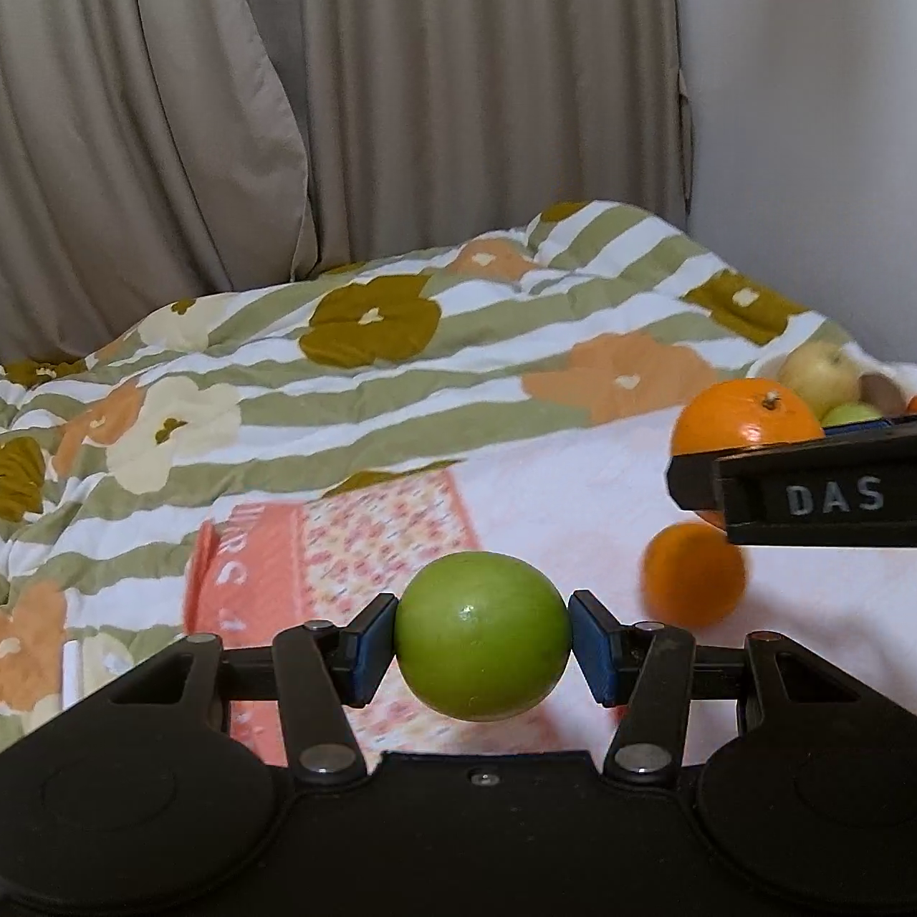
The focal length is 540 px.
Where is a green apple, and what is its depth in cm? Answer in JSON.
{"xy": [481, 635], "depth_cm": 12.5}
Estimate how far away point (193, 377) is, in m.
0.85
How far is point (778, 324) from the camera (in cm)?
80.3
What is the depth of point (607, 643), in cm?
11.2
